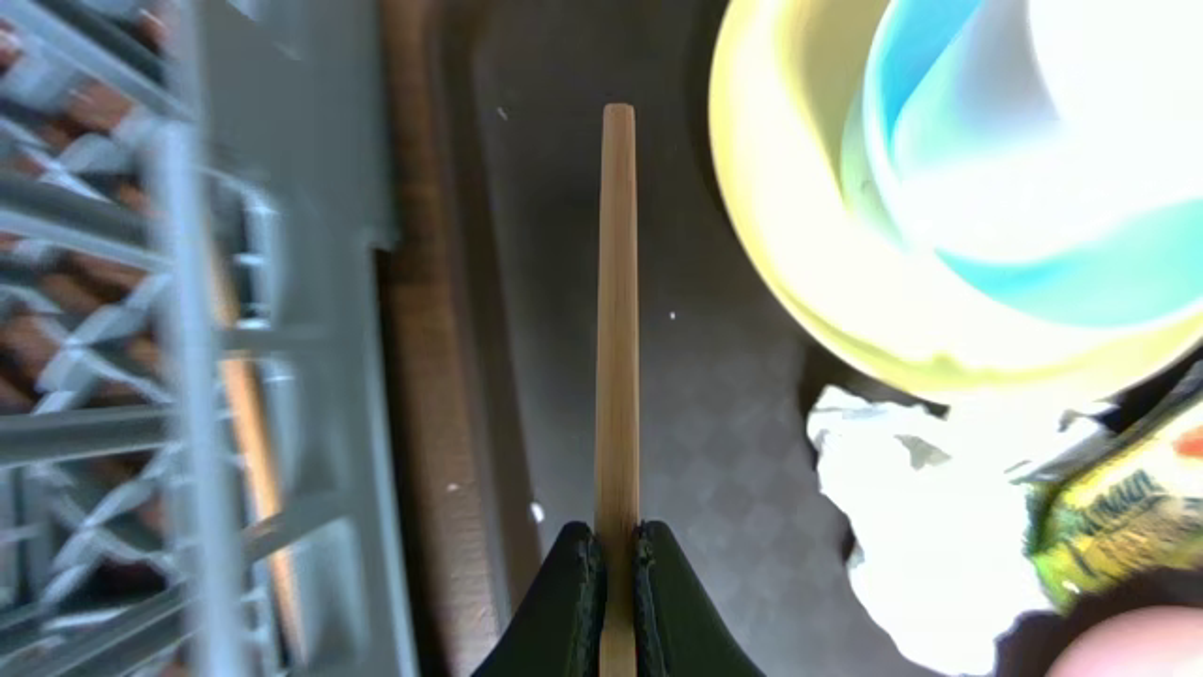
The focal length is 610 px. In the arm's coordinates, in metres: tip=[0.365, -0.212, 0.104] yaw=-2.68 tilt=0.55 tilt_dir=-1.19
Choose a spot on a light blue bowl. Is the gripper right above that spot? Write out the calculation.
Light blue bowl: at (1121, 283)
Where the gripper would land: (586, 473)
Gap right in the image ≈ 0.147 m
Gap up in the image ≈ 0.058 m
Image right, in the arm's axes = (cos(yaw), sin(yaw)) = (cos(-2.68), sin(-2.68)) = (-0.895, -0.445)
Image up, in the arm's axes = (-sin(yaw), cos(yaw)) = (0.445, -0.895)
Move = gap right · image right + gap up · image up = 0.147 · (-0.895, -0.445) + 0.058 · (0.445, -0.895) = (-0.106, -0.117) m
Goal = tip + move = (0.365, -0.212) + (-0.106, -0.117) = (0.259, -0.329) m
Length of the move = √((-0.106)² + (-0.117)²) = 0.158 m
Lined up (within 0.02 m)? 0.158 ≥ 0.02, so no
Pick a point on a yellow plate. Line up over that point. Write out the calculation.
Yellow plate: at (899, 318)
Where the gripper would land: (586, 473)
Gap right in the image ≈ 0.100 m
Gap up in the image ≈ 0.052 m
Image right, in the arm's axes = (cos(yaw), sin(yaw)) = (cos(-2.68), sin(-2.68)) = (-0.895, -0.445)
Image up, in the arm's axes = (-sin(yaw), cos(yaw)) = (0.445, -0.895)
Move = gap right · image right + gap up · image up = 0.100 · (-0.895, -0.445) + 0.052 · (0.445, -0.895) = (-0.066, -0.091) m
Goal = tip + move = (0.365, -0.212) + (-0.066, -0.091) = (0.299, -0.303) m
Length of the move = √((-0.066)² + (-0.091)²) = 0.112 m
Lined up before moving (within 0.02 m)? 0.112 ≥ 0.02, so no
